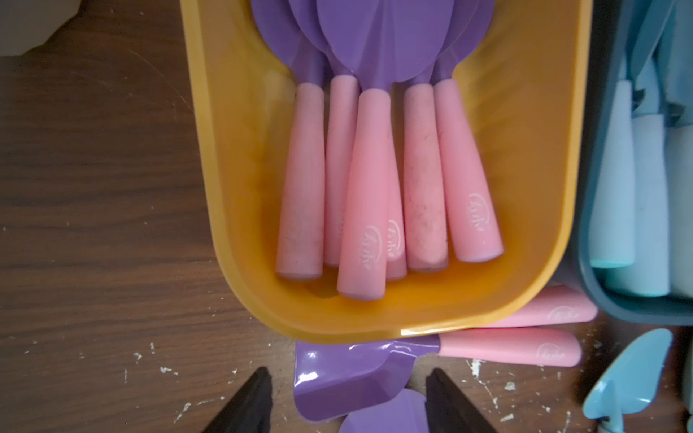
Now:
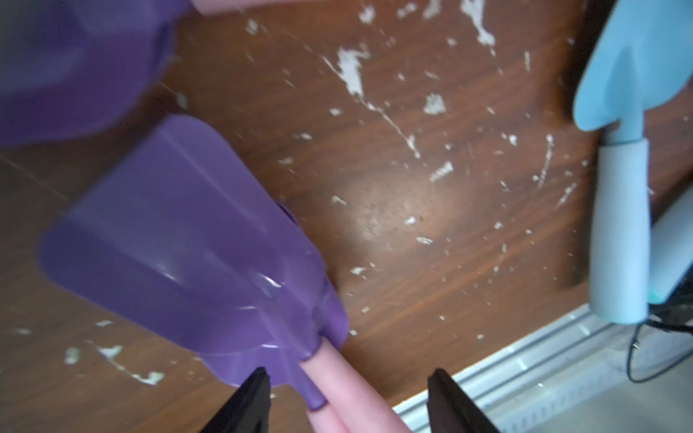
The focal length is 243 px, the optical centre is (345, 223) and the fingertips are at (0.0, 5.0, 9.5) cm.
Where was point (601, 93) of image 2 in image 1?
[599, 400]
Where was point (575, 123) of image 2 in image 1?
[583, 412]
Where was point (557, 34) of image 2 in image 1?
[575, 367]
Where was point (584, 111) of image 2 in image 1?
[589, 407]
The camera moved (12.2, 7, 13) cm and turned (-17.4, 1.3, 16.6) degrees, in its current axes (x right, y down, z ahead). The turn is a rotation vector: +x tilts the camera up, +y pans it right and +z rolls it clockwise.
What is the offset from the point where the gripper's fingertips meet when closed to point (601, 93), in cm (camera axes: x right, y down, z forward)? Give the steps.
Match in image 1: (599, 400)
Lens distortion: small, but non-square pixels can throw off triangulation
Estimated depth ~ 11.7 cm
Right of the camera ~ 12.4 cm
Down from the camera ~ -5.9 cm
From the fingertips = (right, down, depth) - fingertips = (12.4, -5.9, 11.7) - (0.0, 5.0, 9.5) = (12.4, -10.9, 2.2) cm
Would the fingertips close on that exact spot? no
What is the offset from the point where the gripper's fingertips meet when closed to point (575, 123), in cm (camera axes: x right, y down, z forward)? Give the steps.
Match in image 1: (583, 412)
Lens distortion: small, but non-square pixels can throw off triangulation
Estimated depth ~ 12.4 cm
Right of the camera ~ 11.8 cm
Down from the camera ~ -4.8 cm
From the fingertips = (right, down, depth) - fingertips = (11.8, -4.8, 12.4) - (0.0, 5.0, 9.5) = (11.8, -9.8, 2.9) cm
Would the fingertips close on that exact spot? no
